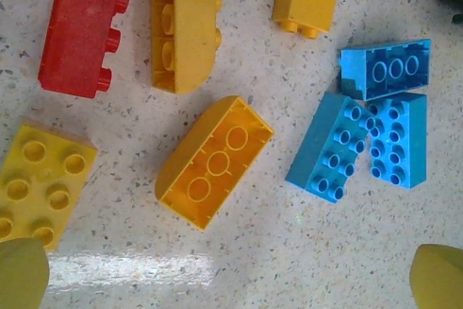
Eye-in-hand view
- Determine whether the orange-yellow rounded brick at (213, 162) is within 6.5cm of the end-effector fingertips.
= no
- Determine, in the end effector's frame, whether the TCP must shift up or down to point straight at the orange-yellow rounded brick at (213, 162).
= down
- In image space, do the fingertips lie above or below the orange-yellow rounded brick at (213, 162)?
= below
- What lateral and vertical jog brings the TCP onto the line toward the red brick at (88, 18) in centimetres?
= left: 5.2, up: 4.7
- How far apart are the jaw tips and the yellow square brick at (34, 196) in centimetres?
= 9.4
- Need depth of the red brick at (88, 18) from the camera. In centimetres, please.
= 13.4
